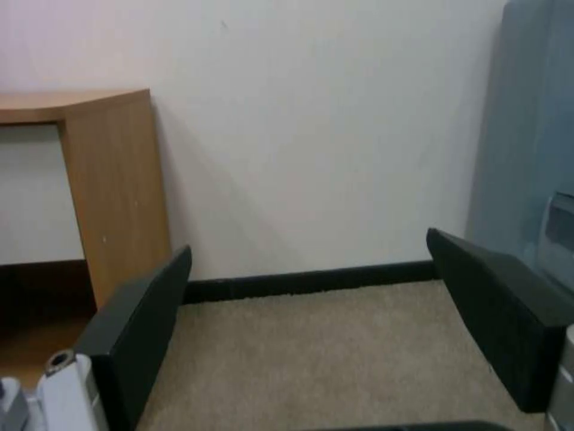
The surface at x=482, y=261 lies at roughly 93 mm from the camera.
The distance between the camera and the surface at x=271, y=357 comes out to 683 mm.
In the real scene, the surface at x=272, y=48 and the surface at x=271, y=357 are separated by 540 mm, point to point.
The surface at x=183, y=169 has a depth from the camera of 731 mm.
